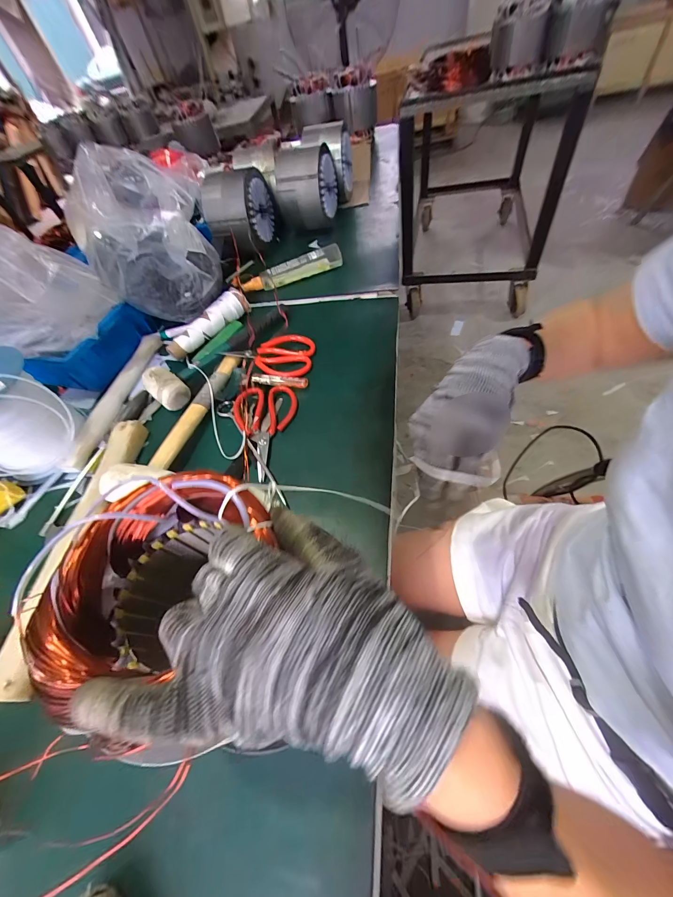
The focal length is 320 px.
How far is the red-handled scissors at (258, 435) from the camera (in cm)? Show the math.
Opposite edges: (281, 384), (266, 506)
True span across the view ~ 17.3 cm
Span in the image = sqrt((281 - 266)**2 + (506 - 384)**2) = 123 px
Distance = focal length * true span / span in the image = 320 * 17.3 / 123 = 45.0 cm
